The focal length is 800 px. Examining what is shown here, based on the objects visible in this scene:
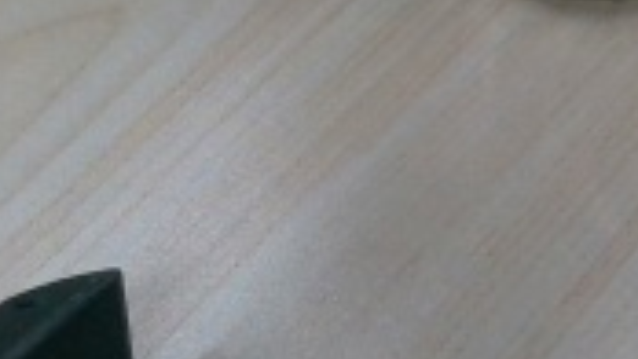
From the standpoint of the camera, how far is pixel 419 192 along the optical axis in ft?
0.37

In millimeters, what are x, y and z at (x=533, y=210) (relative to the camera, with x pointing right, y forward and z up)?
(30, 109, -4)

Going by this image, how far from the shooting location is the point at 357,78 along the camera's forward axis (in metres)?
0.12

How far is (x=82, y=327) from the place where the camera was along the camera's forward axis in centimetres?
7.9

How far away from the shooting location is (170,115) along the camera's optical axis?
4.95 inches

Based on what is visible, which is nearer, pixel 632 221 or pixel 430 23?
pixel 632 221

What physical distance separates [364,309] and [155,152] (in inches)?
1.58

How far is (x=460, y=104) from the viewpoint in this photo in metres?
0.12

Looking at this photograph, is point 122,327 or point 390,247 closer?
point 122,327

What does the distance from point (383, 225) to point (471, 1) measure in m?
0.04

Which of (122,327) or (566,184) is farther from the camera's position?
(566,184)

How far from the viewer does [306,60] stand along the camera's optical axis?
0.419 ft

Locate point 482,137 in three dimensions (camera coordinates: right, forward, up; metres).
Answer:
(0.024, 0.116, 0.006)

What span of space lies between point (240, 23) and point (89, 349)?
0.07 m

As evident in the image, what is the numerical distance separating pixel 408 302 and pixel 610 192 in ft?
0.11

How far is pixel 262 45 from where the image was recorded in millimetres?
130

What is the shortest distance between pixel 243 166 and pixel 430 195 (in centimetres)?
2.8

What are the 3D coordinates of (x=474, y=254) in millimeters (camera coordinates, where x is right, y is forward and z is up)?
(21, 106, -10)

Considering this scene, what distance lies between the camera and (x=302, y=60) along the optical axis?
0.419ft

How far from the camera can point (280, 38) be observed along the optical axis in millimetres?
131
